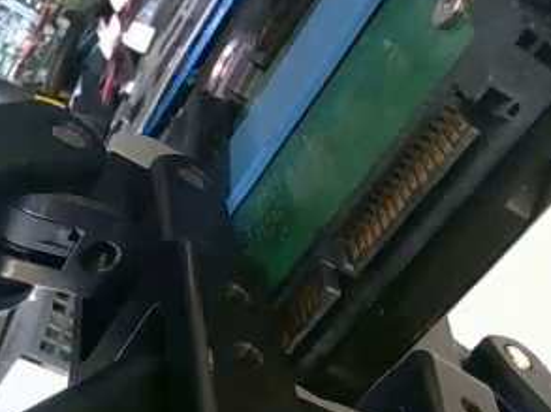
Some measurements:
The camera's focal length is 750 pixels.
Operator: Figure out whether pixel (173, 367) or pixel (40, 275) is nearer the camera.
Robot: pixel (173, 367)
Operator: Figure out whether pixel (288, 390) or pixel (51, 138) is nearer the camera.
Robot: pixel (288, 390)
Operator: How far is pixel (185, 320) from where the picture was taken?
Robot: 84 mm
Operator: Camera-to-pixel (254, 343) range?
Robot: 86 mm
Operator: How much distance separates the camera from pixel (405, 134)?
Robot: 102 mm
